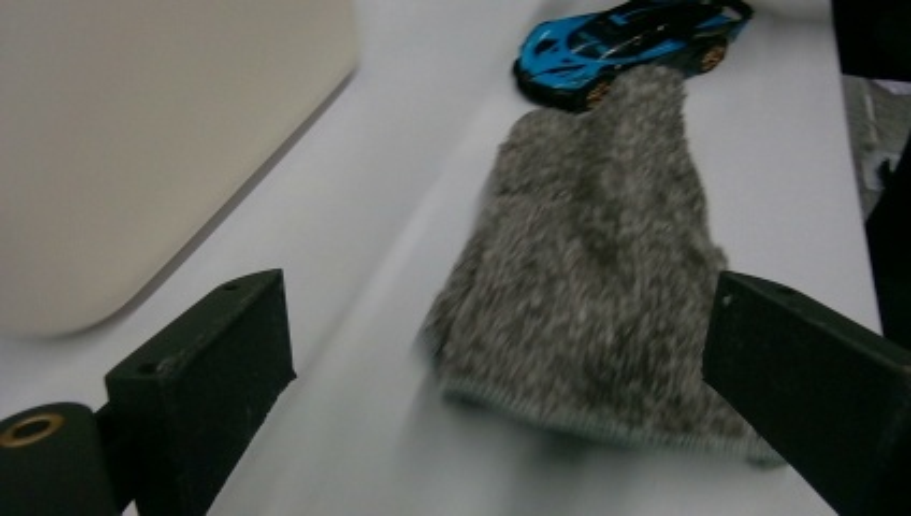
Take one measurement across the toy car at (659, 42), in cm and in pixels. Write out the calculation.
True size ≈ 15.4 cm
Edges: (517, 77), (749, 21)
Apparent size = √((749 - 517)² + (77 - 21)²) = 239 px
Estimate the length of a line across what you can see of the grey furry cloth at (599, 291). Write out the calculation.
True size ≈ 12.8 cm
Edges: (427, 336), (724, 260)
Apparent size = √((724 - 427)² + (336 - 260)²) = 307 px
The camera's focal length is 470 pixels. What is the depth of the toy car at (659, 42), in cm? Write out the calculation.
Depth = focal length · true size / apparent size = 470 · 15.4 / 239 = 30.3 cm
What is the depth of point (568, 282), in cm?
17.6
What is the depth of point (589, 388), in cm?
15.7
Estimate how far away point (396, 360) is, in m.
0.190
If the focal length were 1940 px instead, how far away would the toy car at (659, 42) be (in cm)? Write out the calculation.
Depth = focal length · true size / apparent size = 1940 · 15.4 / 239 = 125.0 cm
